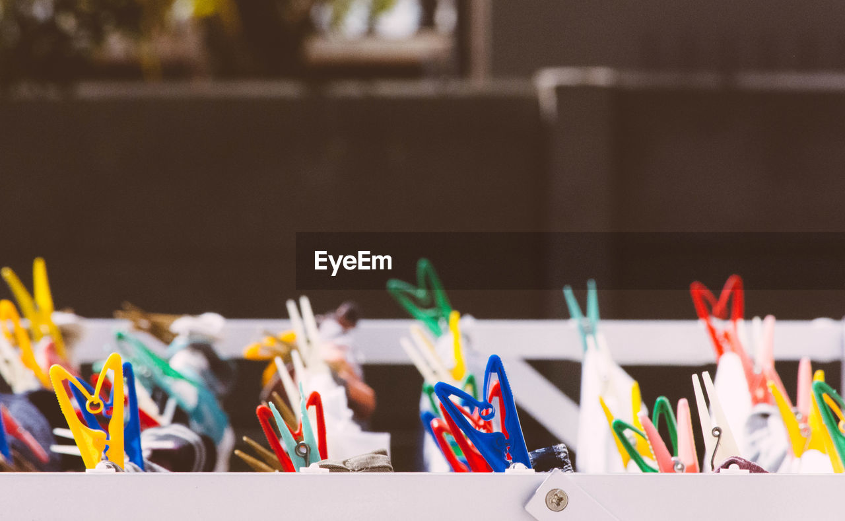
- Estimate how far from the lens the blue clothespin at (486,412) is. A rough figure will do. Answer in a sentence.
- Along the camera's viewing axis, the blue clothespin at (486,412) is 23 inches out.
